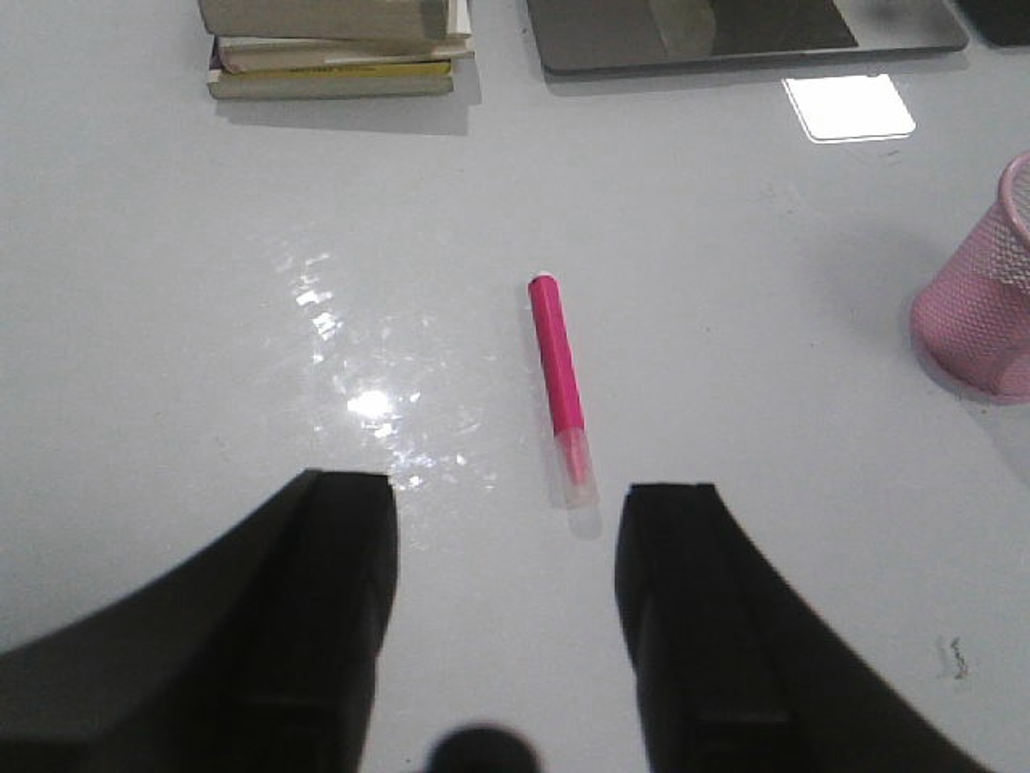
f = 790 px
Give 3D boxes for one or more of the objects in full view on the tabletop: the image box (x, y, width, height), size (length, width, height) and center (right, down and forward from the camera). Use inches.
- pink marker: [528, 274, 69, 233], [4.8, 0.6, 0.6], [0.9, 0.0, 15.6] in

